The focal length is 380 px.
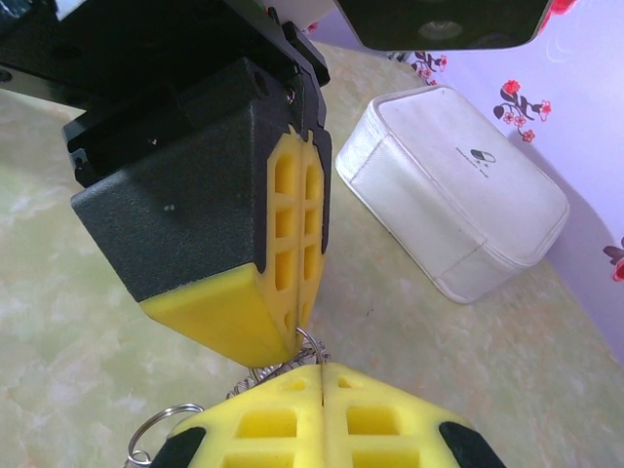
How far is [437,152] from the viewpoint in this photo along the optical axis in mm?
435

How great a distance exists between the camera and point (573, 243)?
0.578 meters

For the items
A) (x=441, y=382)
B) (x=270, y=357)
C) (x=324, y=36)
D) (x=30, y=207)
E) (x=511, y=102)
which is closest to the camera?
(x=270, y=357)

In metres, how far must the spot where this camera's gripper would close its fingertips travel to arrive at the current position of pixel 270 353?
0.018

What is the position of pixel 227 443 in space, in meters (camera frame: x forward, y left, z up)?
(0.060, 0.014, -0.033)

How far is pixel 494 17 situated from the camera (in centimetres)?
8.5

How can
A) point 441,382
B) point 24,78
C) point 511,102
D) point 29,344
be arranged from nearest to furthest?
point 24,78
point 29,344
point 441,382
point 511,102

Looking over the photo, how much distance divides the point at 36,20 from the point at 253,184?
0.047 meters

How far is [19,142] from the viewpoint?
0.325 m

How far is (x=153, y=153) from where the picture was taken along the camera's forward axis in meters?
0.089

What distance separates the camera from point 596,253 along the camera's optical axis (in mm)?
554

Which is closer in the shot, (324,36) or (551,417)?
(551,417)

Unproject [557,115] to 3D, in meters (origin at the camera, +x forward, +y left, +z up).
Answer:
(0.591, -0.382, 0.187)

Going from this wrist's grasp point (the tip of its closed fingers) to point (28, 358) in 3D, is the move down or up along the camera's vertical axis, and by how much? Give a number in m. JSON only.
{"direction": "down", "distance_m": 0.044}

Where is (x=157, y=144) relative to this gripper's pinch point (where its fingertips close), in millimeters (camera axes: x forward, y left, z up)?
(2, 41, 59)

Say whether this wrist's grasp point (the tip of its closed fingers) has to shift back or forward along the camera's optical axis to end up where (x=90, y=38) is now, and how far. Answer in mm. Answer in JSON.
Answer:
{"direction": "back", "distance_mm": 21}

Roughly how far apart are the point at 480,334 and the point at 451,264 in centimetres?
9.1

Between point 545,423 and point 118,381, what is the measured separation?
414 mm

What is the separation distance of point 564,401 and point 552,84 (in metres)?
0.469

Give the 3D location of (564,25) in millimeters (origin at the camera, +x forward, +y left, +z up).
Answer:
(578, -384, 321)

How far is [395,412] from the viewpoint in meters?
0.071

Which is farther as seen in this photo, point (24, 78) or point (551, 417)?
point (551, 417)

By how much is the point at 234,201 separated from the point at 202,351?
0.242 m

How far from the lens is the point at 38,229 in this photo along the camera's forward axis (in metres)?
0.291

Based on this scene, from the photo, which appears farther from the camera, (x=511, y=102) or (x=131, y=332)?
(x=511, y=102)

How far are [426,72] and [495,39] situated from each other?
0.793 m

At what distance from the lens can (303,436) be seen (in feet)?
0.202
